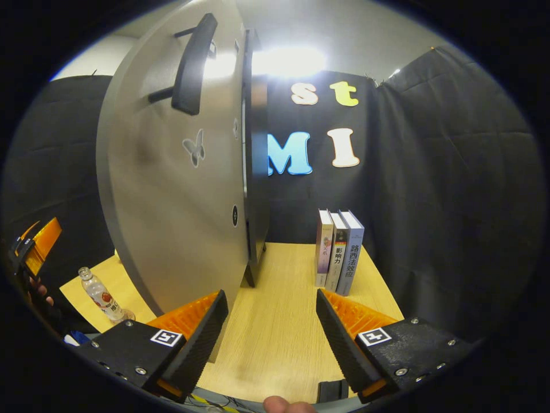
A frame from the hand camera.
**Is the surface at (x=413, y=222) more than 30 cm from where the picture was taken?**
yes

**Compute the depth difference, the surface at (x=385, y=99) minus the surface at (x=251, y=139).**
~45.3 cm

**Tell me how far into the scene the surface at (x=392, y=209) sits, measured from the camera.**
~82.2 cm

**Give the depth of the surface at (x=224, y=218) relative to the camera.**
~28.4 cm

